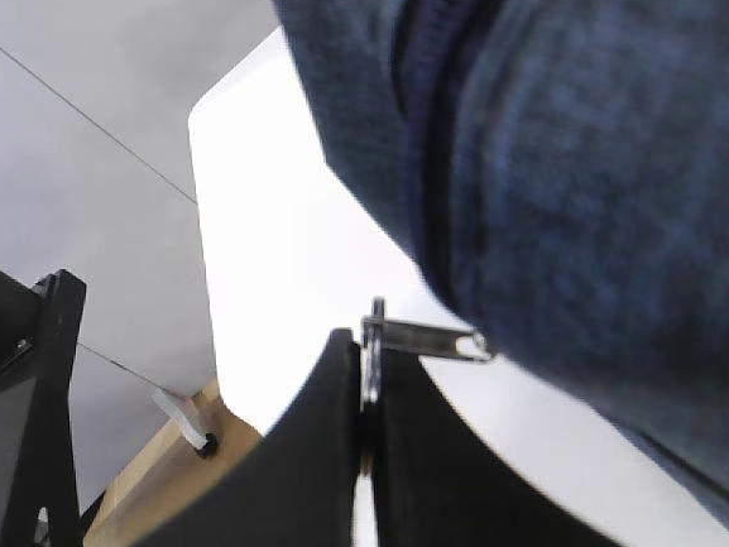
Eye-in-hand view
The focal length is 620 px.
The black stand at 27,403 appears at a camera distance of seventeen inches.
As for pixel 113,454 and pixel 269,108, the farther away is pixel 113,454.
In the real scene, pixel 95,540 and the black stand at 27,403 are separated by fifty-four inches, point to point.
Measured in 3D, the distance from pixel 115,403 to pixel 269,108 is forty-seven inches.
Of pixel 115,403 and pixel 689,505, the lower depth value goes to pixel 689,505.
